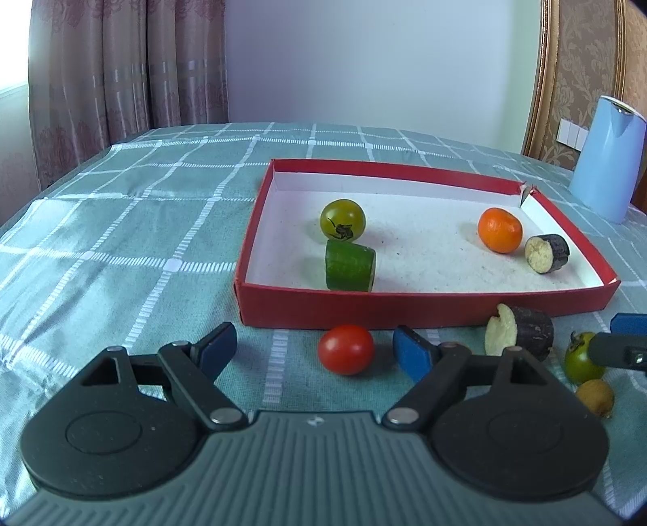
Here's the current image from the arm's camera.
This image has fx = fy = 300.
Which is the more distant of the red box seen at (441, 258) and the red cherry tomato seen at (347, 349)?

red box

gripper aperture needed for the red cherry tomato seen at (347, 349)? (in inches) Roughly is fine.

1

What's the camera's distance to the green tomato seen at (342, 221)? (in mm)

220

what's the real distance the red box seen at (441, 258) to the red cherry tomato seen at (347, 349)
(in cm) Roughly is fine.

13

